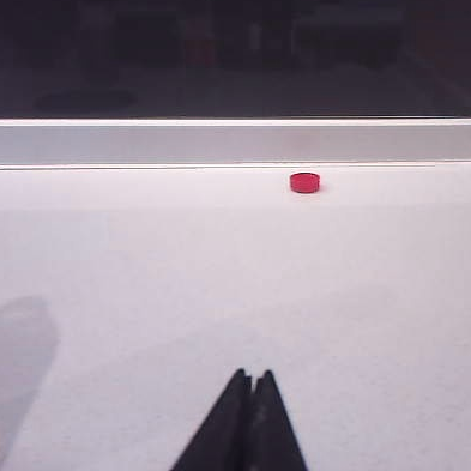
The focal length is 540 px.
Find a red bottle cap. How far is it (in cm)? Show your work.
Position in the image: (305, 182)
Edge pixels: (289, 182), (320, 182)
Apparent size = 320 - 289 = 31 px
Physical size ≈ 3.4 cm
Distance from the camera = focal length * physical size / apparent size = 540 * 3.4 / 31 = 59.2 cm
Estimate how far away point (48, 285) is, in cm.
39.8
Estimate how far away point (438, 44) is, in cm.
66.3
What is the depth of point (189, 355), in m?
0.325
